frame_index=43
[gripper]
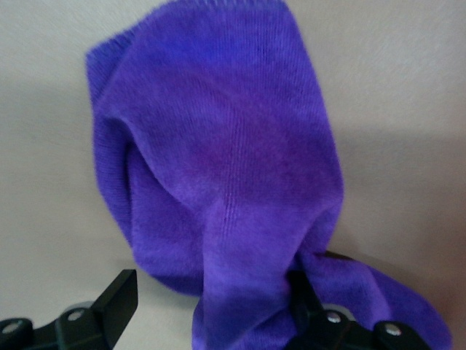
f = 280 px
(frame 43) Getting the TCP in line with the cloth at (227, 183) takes 0.7 cm right and 6.3 cm up.
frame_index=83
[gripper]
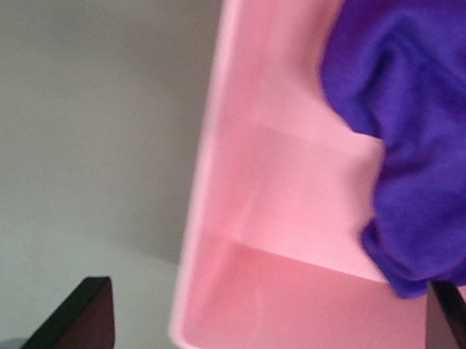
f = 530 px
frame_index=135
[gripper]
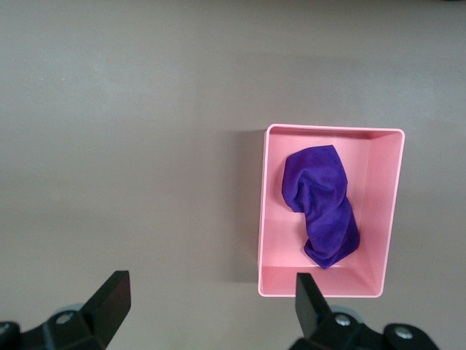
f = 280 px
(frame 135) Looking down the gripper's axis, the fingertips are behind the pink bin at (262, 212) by 34.7 cm.
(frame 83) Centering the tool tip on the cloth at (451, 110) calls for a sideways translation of 10.0 cm right.
